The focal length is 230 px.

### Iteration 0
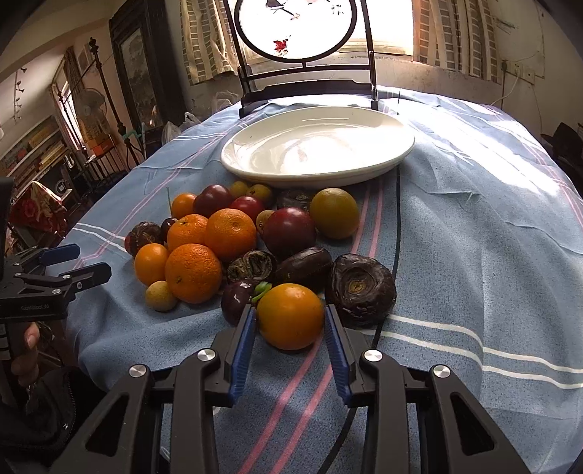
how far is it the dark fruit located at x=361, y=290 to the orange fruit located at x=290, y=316 about 1.9 inches
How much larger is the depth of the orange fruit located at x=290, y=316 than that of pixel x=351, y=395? about 1.9 inches

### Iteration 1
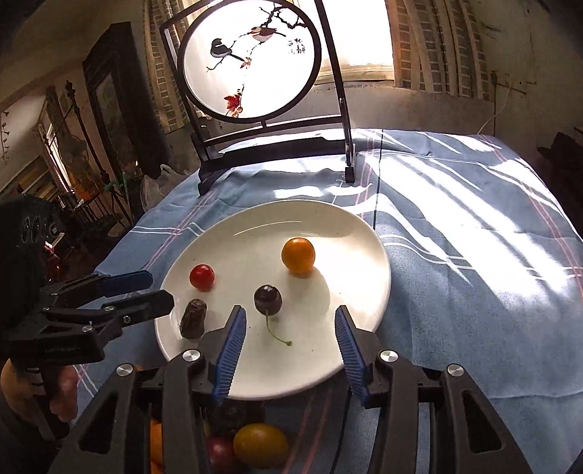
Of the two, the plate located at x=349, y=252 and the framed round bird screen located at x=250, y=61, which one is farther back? the framed round bird screen

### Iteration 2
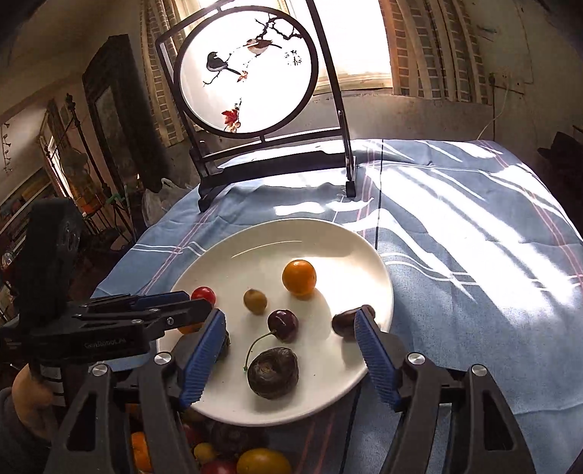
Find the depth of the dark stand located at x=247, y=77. about 15.1 inches
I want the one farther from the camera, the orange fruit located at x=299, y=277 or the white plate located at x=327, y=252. the white plate
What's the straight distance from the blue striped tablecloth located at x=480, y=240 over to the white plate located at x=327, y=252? about 8.5 inches
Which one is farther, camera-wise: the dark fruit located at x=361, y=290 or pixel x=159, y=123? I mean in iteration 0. pixel x=159, y=123
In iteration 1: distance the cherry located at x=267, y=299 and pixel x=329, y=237 about 4.7 inches

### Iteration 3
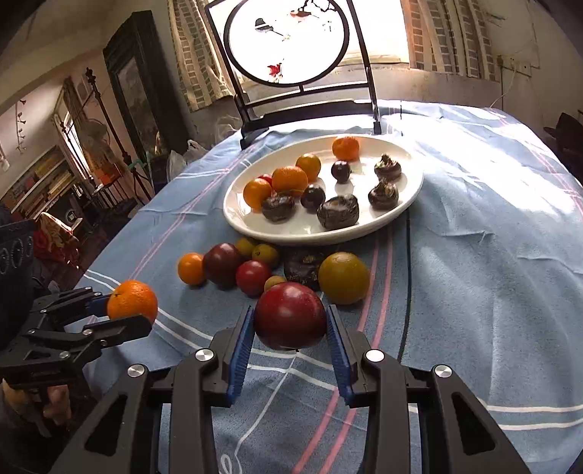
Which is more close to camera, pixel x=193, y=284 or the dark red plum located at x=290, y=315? the dark red plum located at x=290, y=315
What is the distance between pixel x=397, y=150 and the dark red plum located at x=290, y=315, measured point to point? about 11.4 inches
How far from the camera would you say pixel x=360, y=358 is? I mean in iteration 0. about 2.8 inches
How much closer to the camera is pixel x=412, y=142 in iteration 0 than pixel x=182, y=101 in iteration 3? 45.2 inches
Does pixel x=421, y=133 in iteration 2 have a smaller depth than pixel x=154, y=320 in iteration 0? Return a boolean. false
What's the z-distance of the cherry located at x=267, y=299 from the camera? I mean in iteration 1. about 8.1 inches
